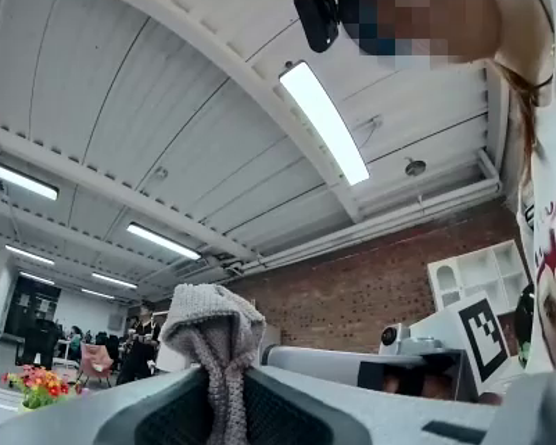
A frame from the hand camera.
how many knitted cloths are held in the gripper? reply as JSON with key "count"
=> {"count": 1}
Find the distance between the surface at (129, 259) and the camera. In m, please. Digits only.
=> 3.83
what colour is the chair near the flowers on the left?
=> Pink
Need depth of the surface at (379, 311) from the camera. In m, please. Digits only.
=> 2.50
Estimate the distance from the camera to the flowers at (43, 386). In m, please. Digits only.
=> 0.21
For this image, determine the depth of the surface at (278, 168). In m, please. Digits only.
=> 2.40
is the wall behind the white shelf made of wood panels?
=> No, it's brick.
